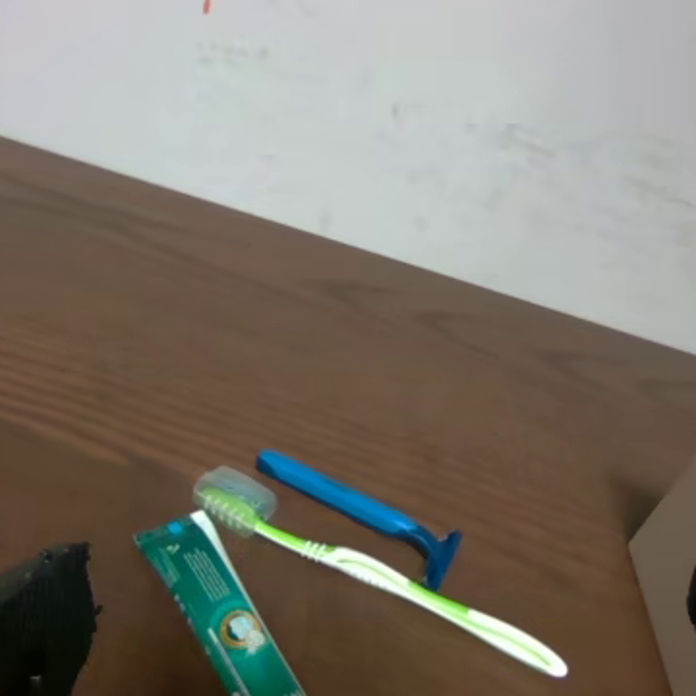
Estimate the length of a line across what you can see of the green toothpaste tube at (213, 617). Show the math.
Physical span ≈ 2.3 cm
Edges: (192, 629), (248, 599)
Apparent span = sqrt((248 - 192)^2 + (629 - 599)^2) = 64 px
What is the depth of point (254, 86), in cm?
54.9
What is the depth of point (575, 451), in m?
0.438
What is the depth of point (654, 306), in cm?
62.3
